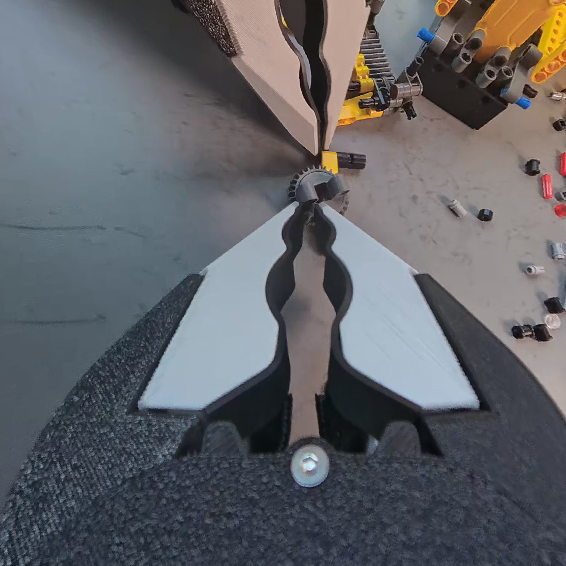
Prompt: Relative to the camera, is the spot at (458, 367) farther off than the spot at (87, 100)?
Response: No.

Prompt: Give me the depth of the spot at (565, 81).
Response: ~218 mm.

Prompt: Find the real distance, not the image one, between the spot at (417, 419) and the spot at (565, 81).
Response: ~292 mm.

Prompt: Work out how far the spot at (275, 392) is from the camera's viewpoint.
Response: ~76 mm.

